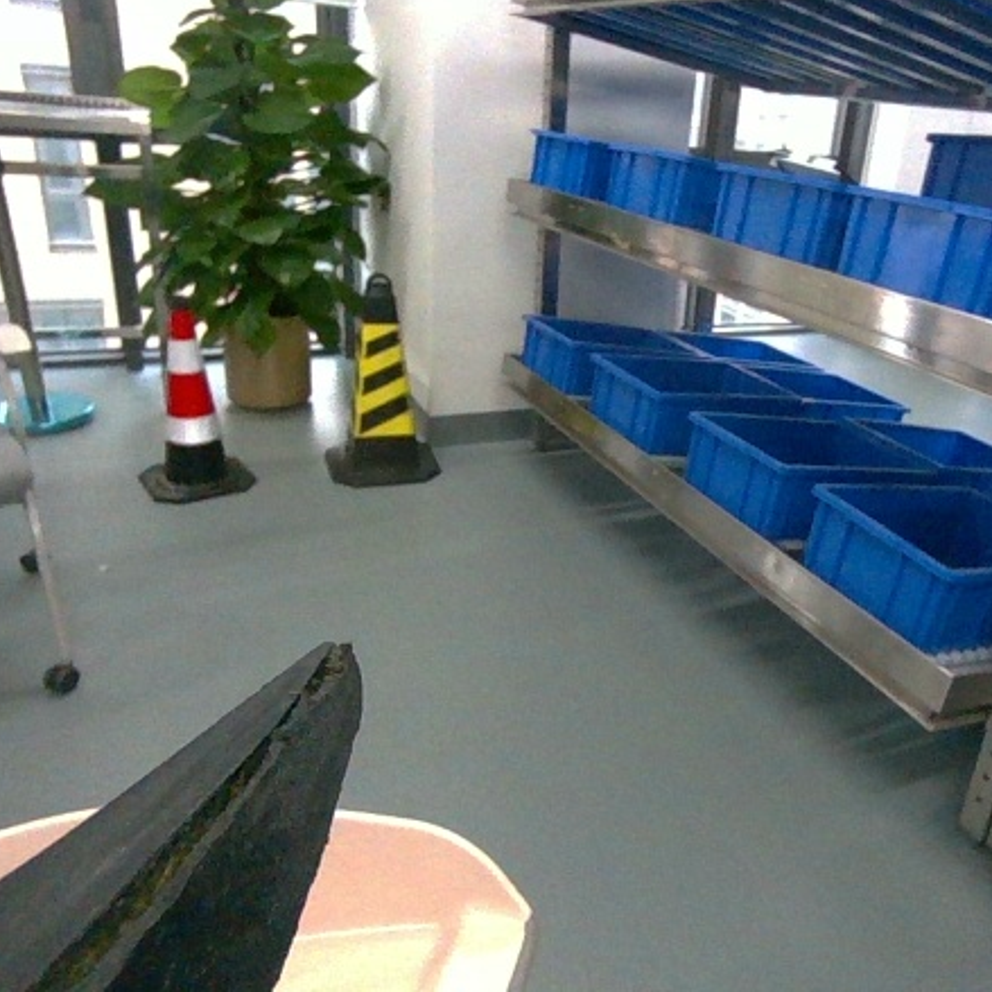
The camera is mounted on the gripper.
**Question:** Point to any tray, then give the depth in inches.
**Answer:** (378,916), 10.2 in

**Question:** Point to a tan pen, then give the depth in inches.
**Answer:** The camera can't see the tan pen from here.

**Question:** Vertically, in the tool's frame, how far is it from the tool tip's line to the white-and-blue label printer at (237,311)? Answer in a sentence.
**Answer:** I can't find the white-and-blue label printer in this picture.

